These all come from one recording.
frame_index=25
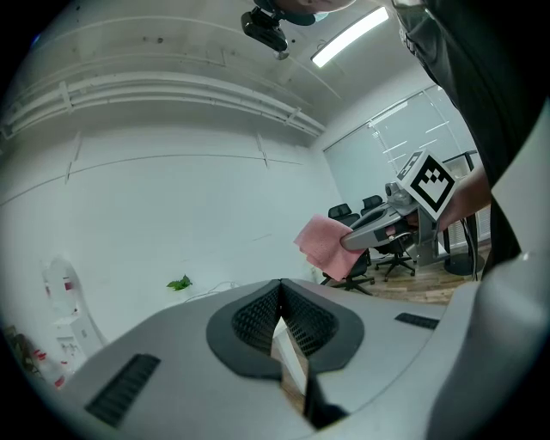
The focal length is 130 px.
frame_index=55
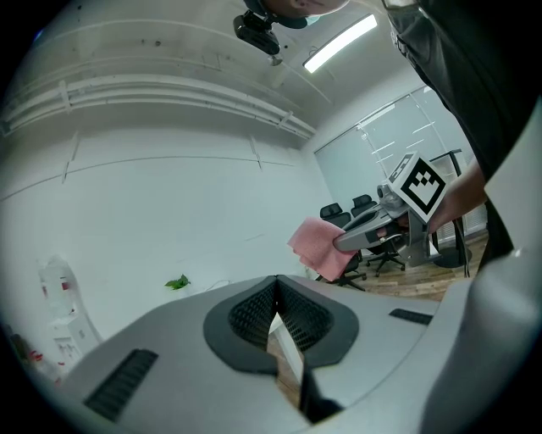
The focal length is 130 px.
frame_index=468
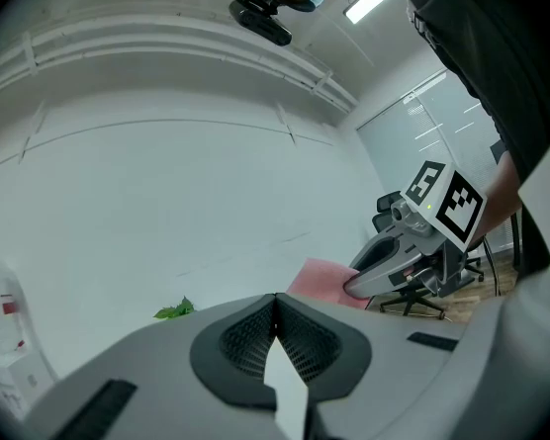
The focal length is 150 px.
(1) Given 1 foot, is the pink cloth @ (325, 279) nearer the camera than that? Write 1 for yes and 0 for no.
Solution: 1
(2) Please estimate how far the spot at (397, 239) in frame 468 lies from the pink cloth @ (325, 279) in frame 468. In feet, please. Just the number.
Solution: 0.3
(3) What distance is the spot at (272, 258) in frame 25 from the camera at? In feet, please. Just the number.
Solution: 5.0
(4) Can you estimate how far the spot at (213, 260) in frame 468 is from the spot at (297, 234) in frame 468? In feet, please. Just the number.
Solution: 2.2
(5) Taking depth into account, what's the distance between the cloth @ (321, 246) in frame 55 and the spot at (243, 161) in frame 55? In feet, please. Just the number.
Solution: 5.9
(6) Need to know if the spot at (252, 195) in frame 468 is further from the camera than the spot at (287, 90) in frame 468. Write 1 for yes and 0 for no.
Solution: 0
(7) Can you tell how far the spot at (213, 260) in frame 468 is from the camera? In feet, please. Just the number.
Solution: 2.6
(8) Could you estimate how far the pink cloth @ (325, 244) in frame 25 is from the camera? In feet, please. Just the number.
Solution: 0.7
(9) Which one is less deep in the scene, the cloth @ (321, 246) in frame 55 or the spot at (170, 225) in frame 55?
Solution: cloth @ (321, 246) in frame 55
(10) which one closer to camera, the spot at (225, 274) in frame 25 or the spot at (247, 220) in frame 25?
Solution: spot at (225, 274) in frame 25
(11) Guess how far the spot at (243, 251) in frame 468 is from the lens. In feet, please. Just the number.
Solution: 3.0
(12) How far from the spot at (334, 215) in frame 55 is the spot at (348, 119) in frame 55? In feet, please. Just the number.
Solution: 6.2
